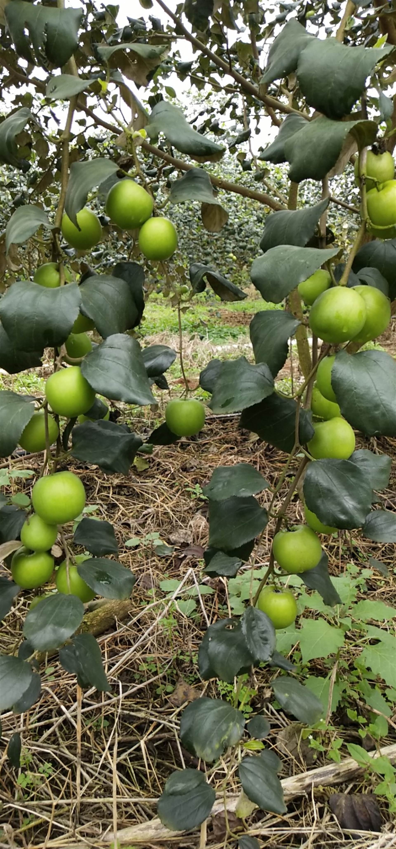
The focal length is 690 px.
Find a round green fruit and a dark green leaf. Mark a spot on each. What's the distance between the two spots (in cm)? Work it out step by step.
Round green fruit: at (337, 315), depth ≈ 57.0 cm
Dark green leaf: at (325, 144), depth ≈ 56.8 cm
Gap across the image ≈ 14.0 cm
Depth gap = 57.0 - 56.8 = 0.2 cm
Distance = √(gap across the image² + depth gap²) = √(14.0² + 0.2²) = 14.0 cm
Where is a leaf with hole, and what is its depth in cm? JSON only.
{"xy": [286, 269], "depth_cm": 56.7}
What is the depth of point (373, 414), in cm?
57.7
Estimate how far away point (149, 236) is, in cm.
66.7
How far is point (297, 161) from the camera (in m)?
0.589
